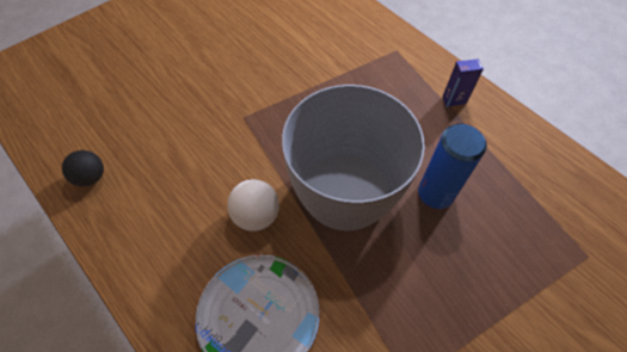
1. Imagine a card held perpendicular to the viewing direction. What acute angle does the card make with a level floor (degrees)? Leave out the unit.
30
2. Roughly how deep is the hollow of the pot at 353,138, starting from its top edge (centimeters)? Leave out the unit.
12.6
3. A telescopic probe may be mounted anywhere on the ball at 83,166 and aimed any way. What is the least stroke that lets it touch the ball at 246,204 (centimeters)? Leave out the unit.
18.8
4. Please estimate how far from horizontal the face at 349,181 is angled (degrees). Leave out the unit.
0
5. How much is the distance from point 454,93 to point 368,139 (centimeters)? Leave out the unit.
16.8
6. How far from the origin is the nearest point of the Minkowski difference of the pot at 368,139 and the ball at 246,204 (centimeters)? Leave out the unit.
2.5
